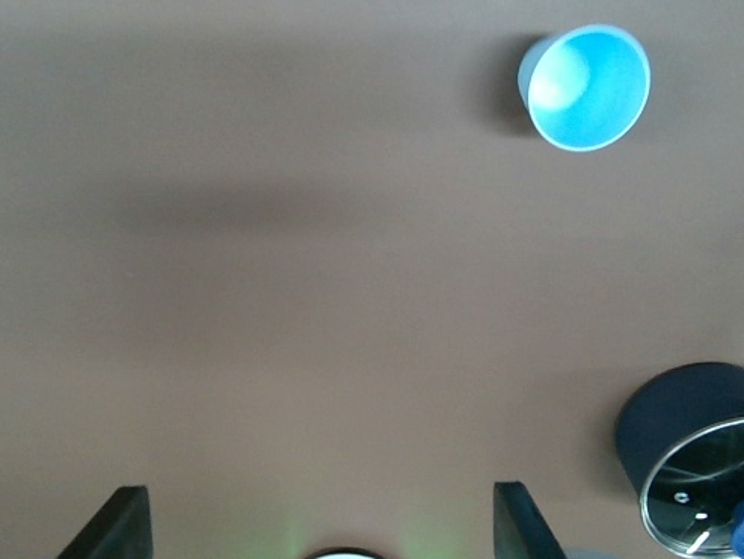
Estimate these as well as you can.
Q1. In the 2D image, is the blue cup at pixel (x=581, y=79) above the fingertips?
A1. yes

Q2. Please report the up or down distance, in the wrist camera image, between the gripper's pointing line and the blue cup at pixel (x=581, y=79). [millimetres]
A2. up 175

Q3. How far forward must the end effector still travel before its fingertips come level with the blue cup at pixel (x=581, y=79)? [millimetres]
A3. 285

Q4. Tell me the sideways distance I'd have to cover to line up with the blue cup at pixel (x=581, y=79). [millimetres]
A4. right 175

